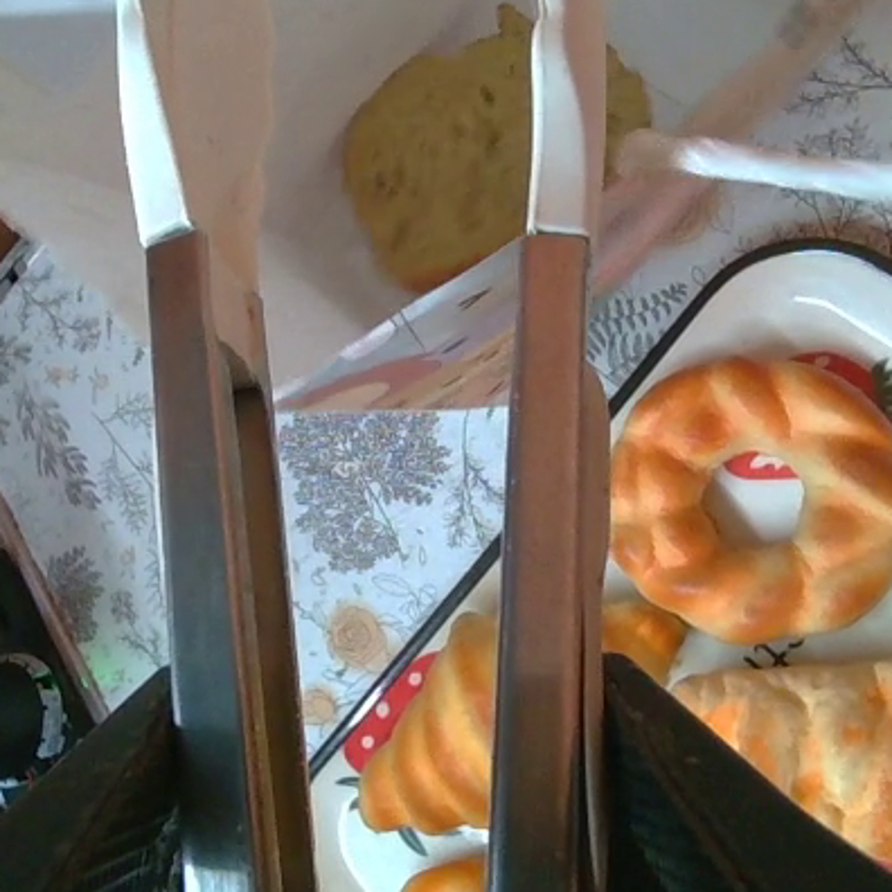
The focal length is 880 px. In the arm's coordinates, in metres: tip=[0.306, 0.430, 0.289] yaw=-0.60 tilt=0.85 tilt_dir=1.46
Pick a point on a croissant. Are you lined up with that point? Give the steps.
Croissant: pixel (868, 748)
Going straight down, the gripper lands at: (393, 700)
Offset right in the image ~ 0.040 m
Offset up in the image ~ -0.028 m
Image right, in the arm's axes = (cos(yaw), sin(yaw)) = (cos(-0.60), sin(-0.60)) = (0.825, -0.565)
Image up, in the arm's axes = (-sin(yaw), cos(yaw)) = (0.565, 0.825)
Move = offset right * image right + offset up * image up = 0.040 * (0.825, -0.565) + (-0.028) * (0.565, 0.825) = (0.017, -0.046) m
Goal = tip + move = (0.306, 0.430) + (0.017, -0.046) = (0.323, 0.384) m
Distance to move = sqrt(0.017**2 + (-0.046)**2) = 0.049 m
Lined up (within 0.02 m)? 0.049 >= 0.02, so no
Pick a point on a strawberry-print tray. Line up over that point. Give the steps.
Strawberry-print tray: pixel (821, 266)
Going straight down, the gripper lands at: (393, 700)
Offset right in the image ~ 0.047 m
Offset up in the image ~ 0.140 m
Image right, in the arm's axes = (cos(yaw), sin(yaw)) = (cos(-0.60), sin(-0.60)) = (0.825, -0.565)
Image up, in the arm's axes = (-sin(yaw), cos(yaw)) = (0.565, 0.825)
Move = offset right * image right + offset up * image up = 0.047 * (0.825, -0.565) + 0.140 * (0.565, 0.825) = (0.118, 0.089) m
Goal = tip + move = (0.306, 0.430) + (0.118, 0.089) = (0.424, 0.519) m
Distance to move = sqrt(0.118**2 + 0.089**2) = 0.148 m
Already lined up (within 0.02 m)? 0.148 >= 0.02, so no
